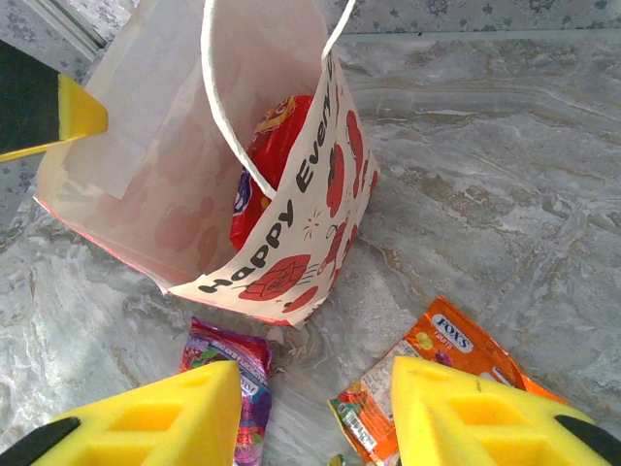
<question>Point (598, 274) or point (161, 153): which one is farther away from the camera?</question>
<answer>Of point (598, 274) and point (161, 153), the one with the larger depth is point (598, 274).</answer>
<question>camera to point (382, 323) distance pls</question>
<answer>Point (382, 323) lies at roughly 391 millimetres from the camera.</answer>
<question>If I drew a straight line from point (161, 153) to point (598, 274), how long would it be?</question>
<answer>Between point (161, 153) and point (598, 274), the distance is 390 millimetres.</answer>
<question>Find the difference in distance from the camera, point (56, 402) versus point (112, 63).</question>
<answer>Taking point (112, 63) as the reference, point (56, 402) is farther away by 245 millimetres.</answer>
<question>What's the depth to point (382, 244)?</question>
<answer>Along the camera's viewing axis, point (382, 244) is 420 millimetres out.</answer>
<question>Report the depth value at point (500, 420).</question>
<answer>Point (500, 420) appears at a camera distance of 70 millimetres.</answer>
